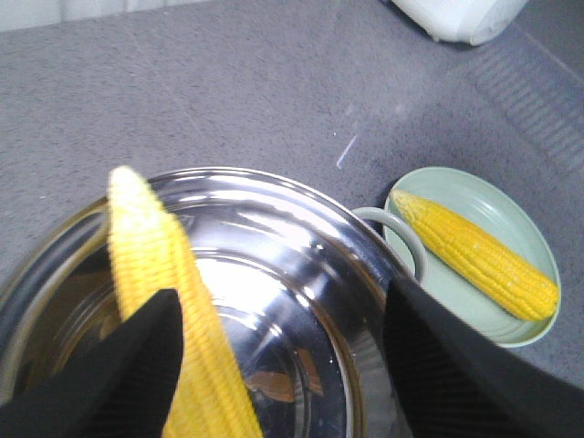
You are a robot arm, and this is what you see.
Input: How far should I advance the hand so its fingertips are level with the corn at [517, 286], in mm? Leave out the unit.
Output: 267
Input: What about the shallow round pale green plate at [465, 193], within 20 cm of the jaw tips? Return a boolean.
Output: false
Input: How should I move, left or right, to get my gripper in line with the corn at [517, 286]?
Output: right
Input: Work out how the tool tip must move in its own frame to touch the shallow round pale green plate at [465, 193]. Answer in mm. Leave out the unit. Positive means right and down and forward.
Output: (214, 110, 375)
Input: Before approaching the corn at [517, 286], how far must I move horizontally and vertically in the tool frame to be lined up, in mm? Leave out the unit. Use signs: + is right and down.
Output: (229, 164)
